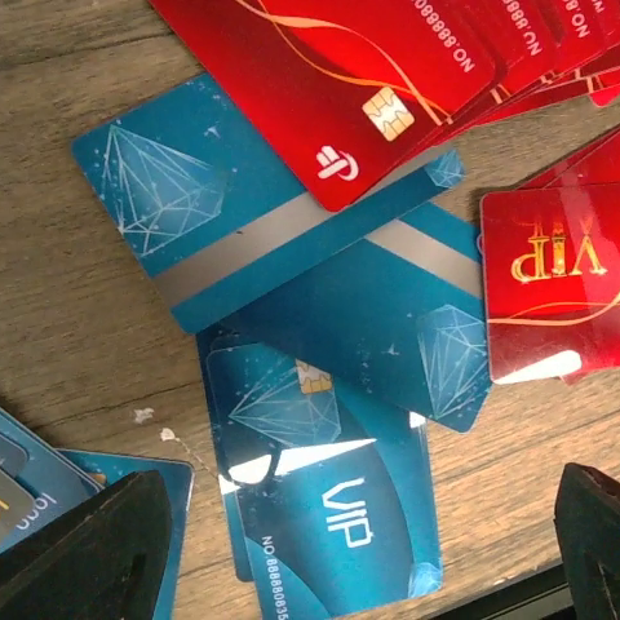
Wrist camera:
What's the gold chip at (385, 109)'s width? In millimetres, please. About 11 mm.
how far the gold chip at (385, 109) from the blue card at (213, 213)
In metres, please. About 0.050 m.
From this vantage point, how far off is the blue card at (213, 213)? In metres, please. About 0.126 m.
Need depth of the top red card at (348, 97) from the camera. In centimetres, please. About 12.3 cm.
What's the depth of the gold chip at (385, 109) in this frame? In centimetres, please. About 12.4 cm.
